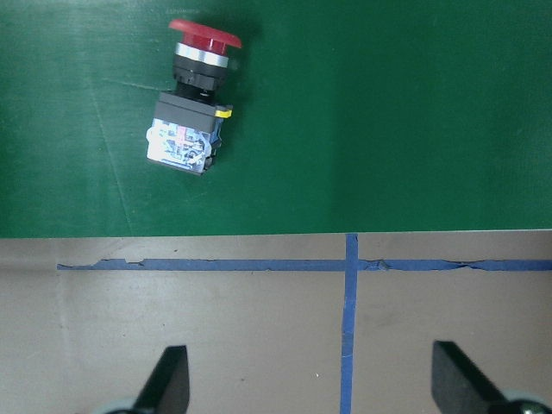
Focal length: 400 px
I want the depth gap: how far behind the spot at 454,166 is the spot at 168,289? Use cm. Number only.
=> 10.2
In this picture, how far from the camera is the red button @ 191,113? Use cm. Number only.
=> 21.8
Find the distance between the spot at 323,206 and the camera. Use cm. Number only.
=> 25.1
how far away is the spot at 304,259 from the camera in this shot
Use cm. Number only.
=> 33.8
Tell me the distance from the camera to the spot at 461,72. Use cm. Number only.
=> 23.6
